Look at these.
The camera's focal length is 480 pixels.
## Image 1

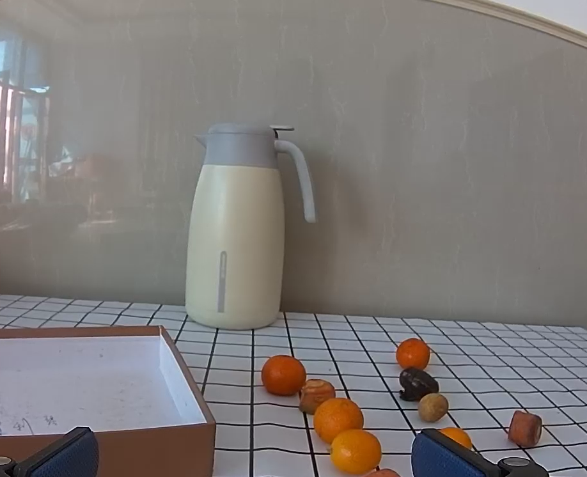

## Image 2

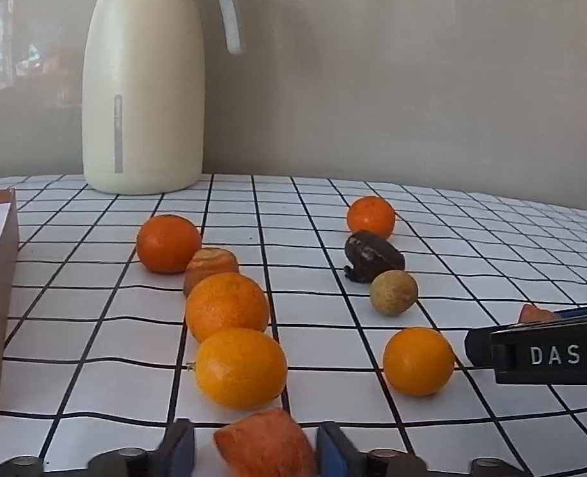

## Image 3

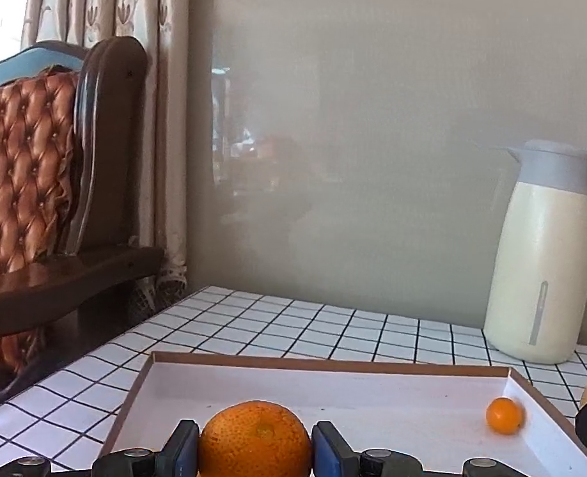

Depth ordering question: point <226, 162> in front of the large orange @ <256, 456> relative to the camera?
no
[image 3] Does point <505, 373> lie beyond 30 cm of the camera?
yes
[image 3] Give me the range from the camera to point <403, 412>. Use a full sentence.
Point <403, 412> appears at a camera distance of 39.5 cm.
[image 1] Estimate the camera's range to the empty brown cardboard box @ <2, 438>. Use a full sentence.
The estimated depth of the empty brown cardboard box @ <2, 438> from the camera is 22.2 cm.
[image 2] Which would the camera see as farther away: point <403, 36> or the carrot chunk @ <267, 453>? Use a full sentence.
Comparing point <403, 36> with the carrot chunk @ <267, 453>, the object at greater depth is point <403, 36>.
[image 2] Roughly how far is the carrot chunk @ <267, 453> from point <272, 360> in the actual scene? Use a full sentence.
Going straight from the carrot chunk @ <267, 453> to point <272, 360> covers 5.1 cm.
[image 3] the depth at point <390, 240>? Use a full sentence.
The camera is separated from point <390, 240> by 71.2 cm.
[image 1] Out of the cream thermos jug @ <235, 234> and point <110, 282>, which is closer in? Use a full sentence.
For the cream thermos jug @ <235, 234> versus point <110, 282>, closer to the camera is the cream thermos jug @ <235, 234>.
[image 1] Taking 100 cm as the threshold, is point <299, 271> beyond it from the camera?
no
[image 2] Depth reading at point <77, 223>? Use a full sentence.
Point <77, 223> lies at roughly 38.9 cm from the camera.
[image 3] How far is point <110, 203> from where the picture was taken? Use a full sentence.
The distance between the lens and point <110, 203> is 67.6 cm.
